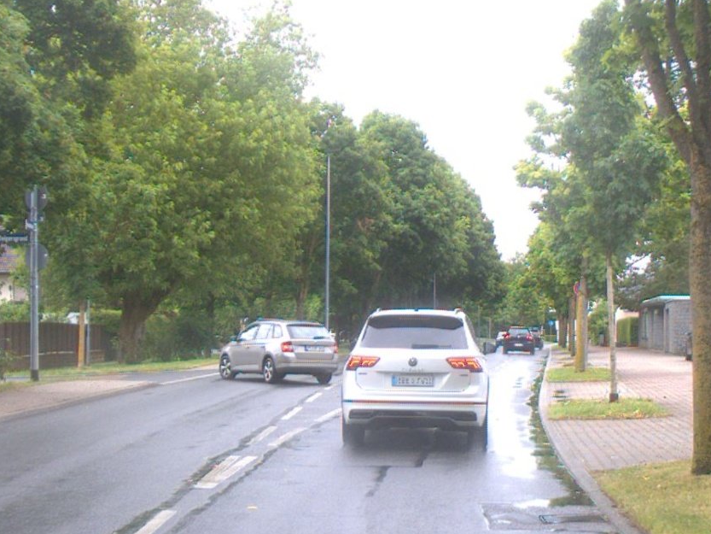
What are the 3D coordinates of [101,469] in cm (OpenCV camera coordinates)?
(-257, 195, 1388)

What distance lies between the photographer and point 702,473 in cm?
1197

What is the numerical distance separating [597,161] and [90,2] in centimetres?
897

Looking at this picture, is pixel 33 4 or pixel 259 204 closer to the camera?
pixel 33 4

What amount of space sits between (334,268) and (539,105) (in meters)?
37.5

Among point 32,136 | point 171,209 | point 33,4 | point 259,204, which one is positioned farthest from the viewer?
point 259,204

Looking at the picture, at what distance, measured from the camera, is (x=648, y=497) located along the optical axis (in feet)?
36.9

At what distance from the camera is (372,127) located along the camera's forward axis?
73.9 meters

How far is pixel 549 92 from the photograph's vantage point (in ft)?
126

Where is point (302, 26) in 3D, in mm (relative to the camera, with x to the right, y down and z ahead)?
(-2110, -9206, 55710)

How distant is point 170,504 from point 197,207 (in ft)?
129

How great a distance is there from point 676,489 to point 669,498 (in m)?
0.47

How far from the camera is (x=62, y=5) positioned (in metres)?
23.0

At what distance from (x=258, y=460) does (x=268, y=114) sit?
3847cm

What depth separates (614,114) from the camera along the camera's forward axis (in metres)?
24.6

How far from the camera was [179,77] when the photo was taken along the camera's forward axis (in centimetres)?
5180

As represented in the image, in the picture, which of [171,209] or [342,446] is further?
[171,209]

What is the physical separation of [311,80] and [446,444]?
40.3 m

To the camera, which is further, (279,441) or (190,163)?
(190,163)

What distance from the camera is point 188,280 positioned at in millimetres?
52883

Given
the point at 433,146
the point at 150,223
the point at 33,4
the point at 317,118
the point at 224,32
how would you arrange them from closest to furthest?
the point at 33,4 → the point at 150,223 → the point at 224,32 → the point at 317,118 → the point at 433,146

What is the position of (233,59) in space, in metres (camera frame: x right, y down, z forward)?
(-4.77, -7.71, 54.17)

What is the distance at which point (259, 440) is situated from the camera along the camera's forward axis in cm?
1704
